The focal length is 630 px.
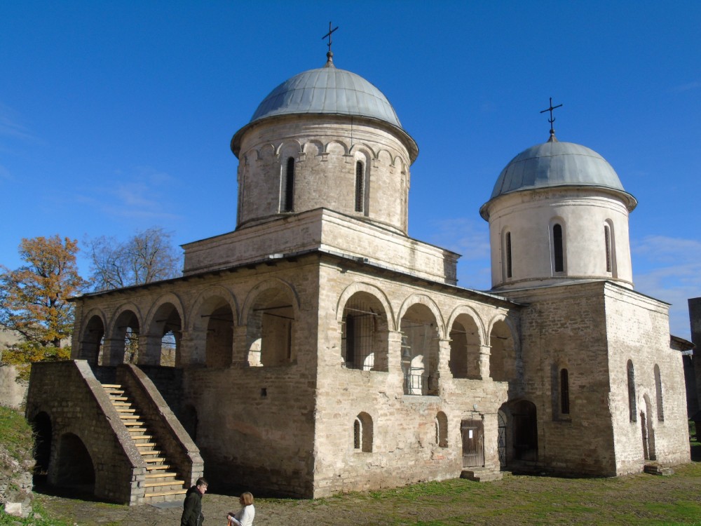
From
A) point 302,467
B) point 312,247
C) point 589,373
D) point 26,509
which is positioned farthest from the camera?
point 589,373

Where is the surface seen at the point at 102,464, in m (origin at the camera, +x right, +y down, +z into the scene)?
(-4.79, 3.90, 12.13)

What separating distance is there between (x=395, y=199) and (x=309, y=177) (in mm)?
2616

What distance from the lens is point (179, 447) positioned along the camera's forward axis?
485 inches

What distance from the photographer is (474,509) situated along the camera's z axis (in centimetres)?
1157

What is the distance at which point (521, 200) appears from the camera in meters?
19.7

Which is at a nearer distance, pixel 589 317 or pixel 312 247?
pixel 312 247

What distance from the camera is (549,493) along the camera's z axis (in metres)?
13.6

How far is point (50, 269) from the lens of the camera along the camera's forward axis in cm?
2384

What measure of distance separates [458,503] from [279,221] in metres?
7.48

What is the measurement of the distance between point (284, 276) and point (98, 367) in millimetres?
5189

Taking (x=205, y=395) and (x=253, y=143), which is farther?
(x=253, y=143)

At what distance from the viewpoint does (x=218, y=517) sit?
10422 mm

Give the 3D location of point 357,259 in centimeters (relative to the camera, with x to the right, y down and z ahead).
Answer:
(16, -7, 1321)

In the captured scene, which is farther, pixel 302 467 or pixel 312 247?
pixel 312 247

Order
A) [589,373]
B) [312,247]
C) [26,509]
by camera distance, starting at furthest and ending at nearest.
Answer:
[589,373], [312,247], [26,509]

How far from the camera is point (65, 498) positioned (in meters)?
11.9

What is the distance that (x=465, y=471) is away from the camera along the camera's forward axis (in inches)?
600

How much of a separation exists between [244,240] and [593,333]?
968cm

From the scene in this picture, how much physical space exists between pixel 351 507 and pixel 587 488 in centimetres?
630

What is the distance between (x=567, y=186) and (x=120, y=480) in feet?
47.8

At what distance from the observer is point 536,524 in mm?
10398

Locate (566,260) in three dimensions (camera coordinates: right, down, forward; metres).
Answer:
(6.52, -0.07, 18.92)
